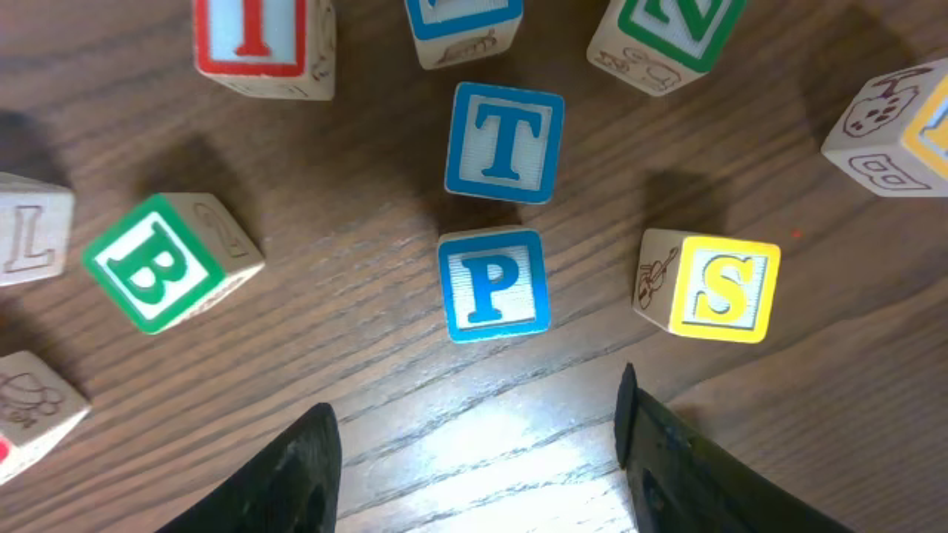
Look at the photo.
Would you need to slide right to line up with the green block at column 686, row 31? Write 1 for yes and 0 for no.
1
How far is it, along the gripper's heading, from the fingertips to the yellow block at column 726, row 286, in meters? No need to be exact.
roughly 0.05 m
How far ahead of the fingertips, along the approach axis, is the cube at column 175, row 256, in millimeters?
roughly 48 mm
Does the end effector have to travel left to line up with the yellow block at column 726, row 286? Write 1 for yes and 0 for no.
0
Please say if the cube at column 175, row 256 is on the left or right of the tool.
left
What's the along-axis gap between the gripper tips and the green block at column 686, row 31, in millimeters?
roughly 71 mm
